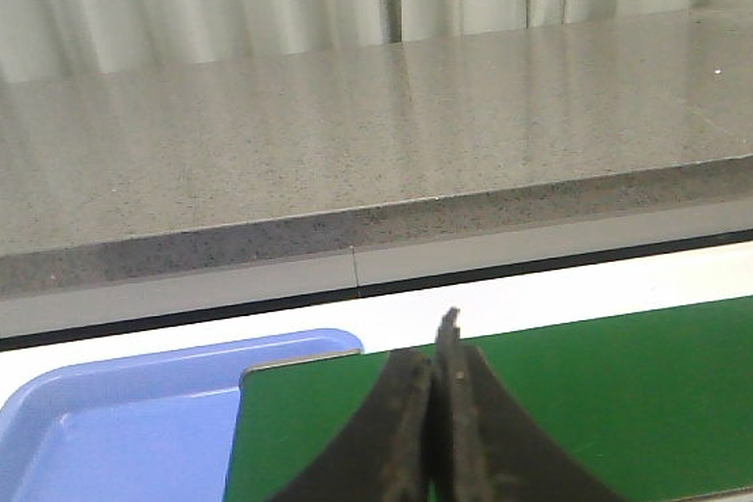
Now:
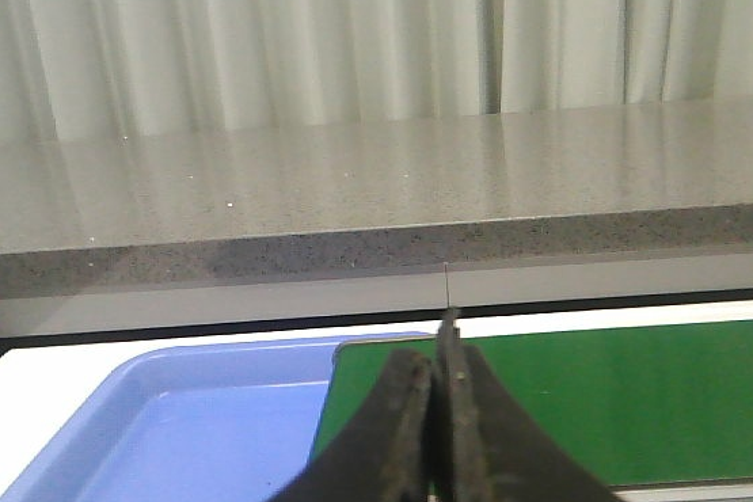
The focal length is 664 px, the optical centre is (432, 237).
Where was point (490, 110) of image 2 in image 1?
[392, 38]
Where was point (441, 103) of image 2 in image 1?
[339, 33]
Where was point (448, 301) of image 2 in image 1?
[357, 280]
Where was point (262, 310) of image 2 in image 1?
[163, 306]
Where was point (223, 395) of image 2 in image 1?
[129, 412]
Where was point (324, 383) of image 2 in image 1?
[235, 389]
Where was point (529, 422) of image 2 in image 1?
on the gripper
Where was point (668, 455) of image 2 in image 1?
hidden
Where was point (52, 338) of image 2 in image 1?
out of view
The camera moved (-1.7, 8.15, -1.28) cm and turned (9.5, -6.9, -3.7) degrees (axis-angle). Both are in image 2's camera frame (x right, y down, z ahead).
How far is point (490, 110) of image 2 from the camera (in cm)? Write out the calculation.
Match in image 1: (392, 38)
Lens distortion: small
With the camera's turn undone = (392, 38) rotated by (-9.5, 6.9, 3.7) degrees = (481, 154)
Disparity in y = 154 − 110 = 44 px
Pixels from centre = 154 − 237 = -83 px
Depth = (focal length × move down − pixels from centre × move ahead) ÷ disparity = (664 × 8.15 − (-83) × (-1.28)) ÷ 44 = (5411.6 − 106.24) ÷ 44 = 5305.36 ÷ 44 = 120.6 cm
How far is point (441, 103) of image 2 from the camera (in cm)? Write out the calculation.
Match in image 1: (339, 33)
Lens distortion: small
With the camera's turn undone = (339, 33) rotated by (-9.5, 6.9, 3.7) degrees = (431, 147)
Disparity in y = 147 − 103 = 44 px
Pixels from centre = 147 − 237 = -90 px
Depth = (focal length × move down − pixels from centre × move ahead) ÷ disparity = (664 × 8.15 − (-90) × (-1.28)) ÷ 44 = (5411.6 − 115.2) ÷ 44 = 5296.4 ÷ 44 = 120.4 cm
